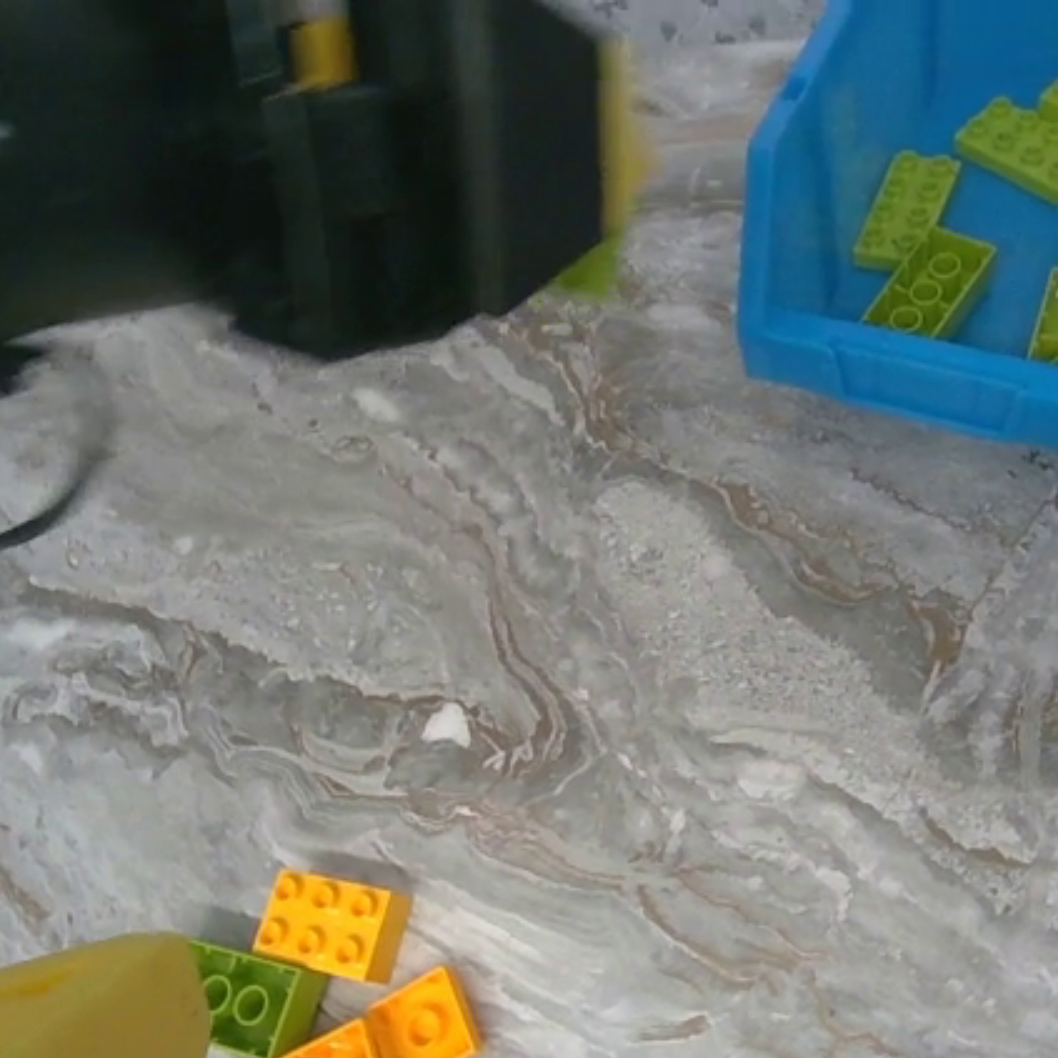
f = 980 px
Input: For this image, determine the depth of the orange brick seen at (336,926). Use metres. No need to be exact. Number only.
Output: 0.35
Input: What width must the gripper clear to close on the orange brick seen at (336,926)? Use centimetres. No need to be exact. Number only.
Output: 3
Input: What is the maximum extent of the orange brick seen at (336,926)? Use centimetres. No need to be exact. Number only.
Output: 5
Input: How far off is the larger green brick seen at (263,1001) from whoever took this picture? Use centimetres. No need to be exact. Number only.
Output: 35
